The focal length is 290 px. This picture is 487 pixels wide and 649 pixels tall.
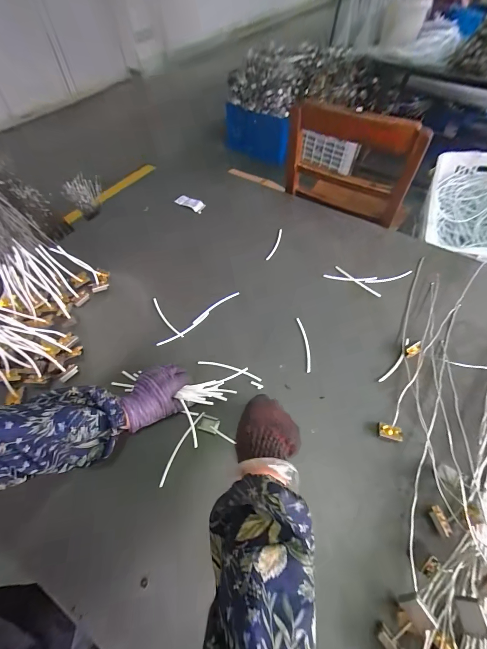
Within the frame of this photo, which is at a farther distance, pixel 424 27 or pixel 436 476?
pixel 424 27

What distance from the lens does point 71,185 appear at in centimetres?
88.7

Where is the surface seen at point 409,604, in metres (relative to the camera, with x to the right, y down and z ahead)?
(0.211, 0.357, 0.367)

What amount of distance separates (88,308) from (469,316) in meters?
0.848

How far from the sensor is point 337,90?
1947 mm

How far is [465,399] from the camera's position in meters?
0.526

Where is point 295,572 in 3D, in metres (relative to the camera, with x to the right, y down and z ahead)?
(0.048, 0.228, 0.265)

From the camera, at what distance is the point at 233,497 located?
32.1 centimetres

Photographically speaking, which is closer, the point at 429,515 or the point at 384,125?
the point at 429,515

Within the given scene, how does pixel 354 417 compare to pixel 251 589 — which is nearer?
pixel 251 589

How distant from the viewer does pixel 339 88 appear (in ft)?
6.367

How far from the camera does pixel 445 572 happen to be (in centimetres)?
37.4

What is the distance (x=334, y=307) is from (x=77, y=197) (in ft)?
2.777

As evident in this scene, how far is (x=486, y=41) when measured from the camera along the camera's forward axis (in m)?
1.404

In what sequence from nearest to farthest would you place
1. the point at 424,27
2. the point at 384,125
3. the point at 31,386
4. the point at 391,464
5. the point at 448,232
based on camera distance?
the point at 391,464
the point at 31,386
the point at 384,125
the point at 448,232
the point at 424,27

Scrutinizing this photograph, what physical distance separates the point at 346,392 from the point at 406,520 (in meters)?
0.207

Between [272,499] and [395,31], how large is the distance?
7.739 ft

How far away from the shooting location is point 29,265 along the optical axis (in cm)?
56.1

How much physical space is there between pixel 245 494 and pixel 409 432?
0.336 m

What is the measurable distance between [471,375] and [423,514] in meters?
0.272

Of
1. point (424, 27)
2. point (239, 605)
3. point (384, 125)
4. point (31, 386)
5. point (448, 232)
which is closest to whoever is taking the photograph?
point (239, 605)

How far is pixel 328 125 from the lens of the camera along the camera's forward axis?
74.5 centimetres

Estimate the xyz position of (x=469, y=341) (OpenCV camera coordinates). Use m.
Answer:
(0.481, 0.036, 0.612)
